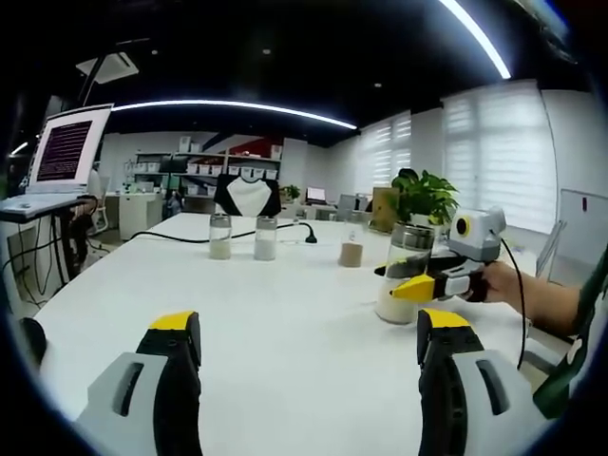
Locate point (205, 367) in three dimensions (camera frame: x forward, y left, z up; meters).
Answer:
(0.115, 0.085, -0.115)

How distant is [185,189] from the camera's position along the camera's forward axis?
13.436 feet

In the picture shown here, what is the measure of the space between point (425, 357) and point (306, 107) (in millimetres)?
4324

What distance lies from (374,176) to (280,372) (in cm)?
390.8

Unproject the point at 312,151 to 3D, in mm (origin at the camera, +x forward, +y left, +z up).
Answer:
(5170, -48, 2014)

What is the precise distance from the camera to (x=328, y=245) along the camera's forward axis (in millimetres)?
608

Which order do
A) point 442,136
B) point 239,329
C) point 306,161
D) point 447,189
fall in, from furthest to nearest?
point 306,161 > point 442,136 > point 447,189 > point 239,329

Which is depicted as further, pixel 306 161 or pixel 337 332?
pixel 306 161

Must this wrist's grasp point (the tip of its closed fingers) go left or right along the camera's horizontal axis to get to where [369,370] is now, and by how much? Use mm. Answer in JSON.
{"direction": "right", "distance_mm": 54}

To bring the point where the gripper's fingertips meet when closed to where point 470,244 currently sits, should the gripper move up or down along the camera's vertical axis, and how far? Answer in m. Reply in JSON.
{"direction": "up", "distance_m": 0.026}

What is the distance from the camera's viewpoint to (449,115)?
198.4 cm

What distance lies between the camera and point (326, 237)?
72.2 cm

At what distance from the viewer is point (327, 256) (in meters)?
0.498

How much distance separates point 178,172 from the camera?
9.650 ft

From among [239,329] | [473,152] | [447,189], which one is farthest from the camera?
[473,152]

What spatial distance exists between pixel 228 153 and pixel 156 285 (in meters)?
4.981

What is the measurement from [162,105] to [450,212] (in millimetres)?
5312

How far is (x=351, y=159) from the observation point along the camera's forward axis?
4.431 meters

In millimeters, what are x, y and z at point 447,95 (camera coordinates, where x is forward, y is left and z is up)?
(1905, -1994, 1888)

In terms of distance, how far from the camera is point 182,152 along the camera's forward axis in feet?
12.869

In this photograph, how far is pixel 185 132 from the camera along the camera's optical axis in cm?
398.8

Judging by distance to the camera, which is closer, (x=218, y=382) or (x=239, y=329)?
(x=218, y=382)

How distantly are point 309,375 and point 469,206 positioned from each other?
8.640 feet

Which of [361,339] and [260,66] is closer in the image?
[361,339]

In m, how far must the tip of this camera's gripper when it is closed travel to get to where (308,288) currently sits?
0.186

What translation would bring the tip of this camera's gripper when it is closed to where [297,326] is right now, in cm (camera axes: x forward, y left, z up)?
(7.7, 1.1, -6.1)

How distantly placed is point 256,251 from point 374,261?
0.285 meters
